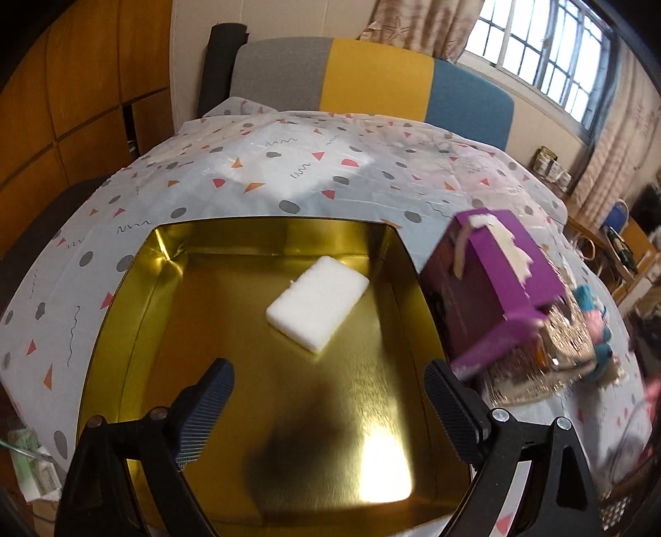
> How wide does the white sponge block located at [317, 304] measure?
5.9cm
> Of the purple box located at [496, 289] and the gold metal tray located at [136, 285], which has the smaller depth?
The purple box
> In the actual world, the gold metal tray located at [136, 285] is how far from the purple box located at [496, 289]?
31.2cm
